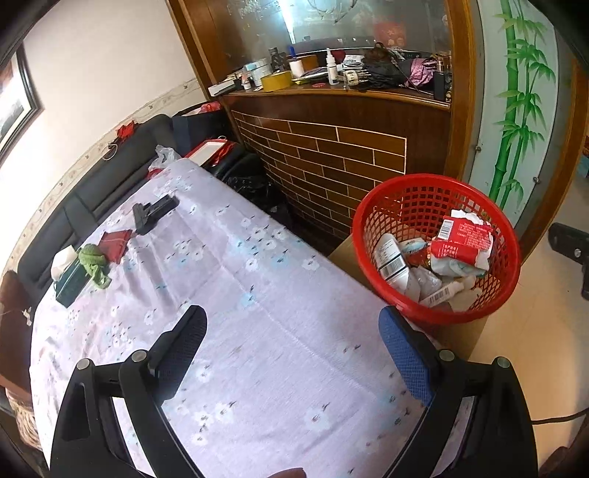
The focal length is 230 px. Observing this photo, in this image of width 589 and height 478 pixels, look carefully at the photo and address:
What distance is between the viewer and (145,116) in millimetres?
1170

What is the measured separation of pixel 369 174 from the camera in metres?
0.622

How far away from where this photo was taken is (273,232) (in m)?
0.316

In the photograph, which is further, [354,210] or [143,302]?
[354,210]

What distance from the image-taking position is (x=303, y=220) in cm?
113.7

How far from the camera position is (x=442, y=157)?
413 mm

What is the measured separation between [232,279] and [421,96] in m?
0.503

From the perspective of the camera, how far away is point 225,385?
197mm

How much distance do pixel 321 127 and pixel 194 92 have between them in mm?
1346

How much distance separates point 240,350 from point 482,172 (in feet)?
2.273

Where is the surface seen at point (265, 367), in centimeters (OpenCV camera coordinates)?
(-2.8, 12.4, 20.2)

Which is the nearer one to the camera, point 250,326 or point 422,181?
point 250,326

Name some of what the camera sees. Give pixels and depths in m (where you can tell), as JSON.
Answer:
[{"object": "black toy gun", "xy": [153, 213], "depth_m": 0.424}, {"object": "torn red packet", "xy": [462, 241]}, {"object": "red mesh basket", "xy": [383, 206]}, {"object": "green cloth", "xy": [94, 263]}, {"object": "black sofa", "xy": [92, 191]}, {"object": "red pouch", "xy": [116, 243], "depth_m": 0.400}]

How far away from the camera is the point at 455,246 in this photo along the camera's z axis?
224 millimetres

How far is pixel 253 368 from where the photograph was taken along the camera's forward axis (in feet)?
0.668

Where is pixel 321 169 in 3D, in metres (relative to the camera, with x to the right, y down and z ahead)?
(0.099, -0.261, 0.753)

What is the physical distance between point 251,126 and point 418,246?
2.968 ft

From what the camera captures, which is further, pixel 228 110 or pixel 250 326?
pixel 228 110
